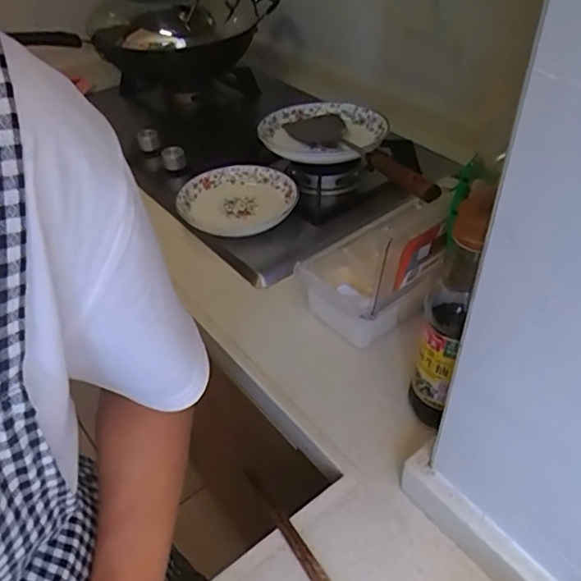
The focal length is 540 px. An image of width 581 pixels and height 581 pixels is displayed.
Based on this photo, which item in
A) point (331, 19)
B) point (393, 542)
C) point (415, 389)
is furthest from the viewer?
point (331, 19)

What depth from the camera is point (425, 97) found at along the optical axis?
922mm

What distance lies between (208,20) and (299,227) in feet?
1.613

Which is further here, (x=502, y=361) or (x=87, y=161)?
(x=502, y=361)

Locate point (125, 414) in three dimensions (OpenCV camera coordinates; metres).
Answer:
(-0.117, 0.088, 0.383)

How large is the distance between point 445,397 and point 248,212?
411 mm

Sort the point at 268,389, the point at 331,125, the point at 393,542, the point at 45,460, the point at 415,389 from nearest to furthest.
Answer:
the point at 45,460
the point at 393,542
the point at 415,389
the point at 268,389
the point at 331,125

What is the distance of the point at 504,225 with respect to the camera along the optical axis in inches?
16.90

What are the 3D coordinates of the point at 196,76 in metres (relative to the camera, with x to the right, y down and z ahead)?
(-0.182, -0.414, 1.051)

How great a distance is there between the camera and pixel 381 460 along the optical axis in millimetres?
508

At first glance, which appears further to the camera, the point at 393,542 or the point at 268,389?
the point at 268,389

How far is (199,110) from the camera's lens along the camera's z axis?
1071mm

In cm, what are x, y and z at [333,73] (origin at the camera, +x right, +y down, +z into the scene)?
(8.6, -43.5, 108.9)

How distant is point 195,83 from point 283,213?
0.443m

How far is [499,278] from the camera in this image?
487mm

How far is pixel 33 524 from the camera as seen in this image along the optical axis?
269 millimetres

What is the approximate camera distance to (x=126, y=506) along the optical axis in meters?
0.377

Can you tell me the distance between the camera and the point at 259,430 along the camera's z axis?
2.487ft

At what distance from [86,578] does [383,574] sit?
8.94 inches

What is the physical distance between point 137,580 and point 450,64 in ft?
3.167

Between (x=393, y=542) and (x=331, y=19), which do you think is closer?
(x=393, y=542)

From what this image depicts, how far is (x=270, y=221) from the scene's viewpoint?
77.3 centimetres

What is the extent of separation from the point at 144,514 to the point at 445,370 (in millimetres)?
264
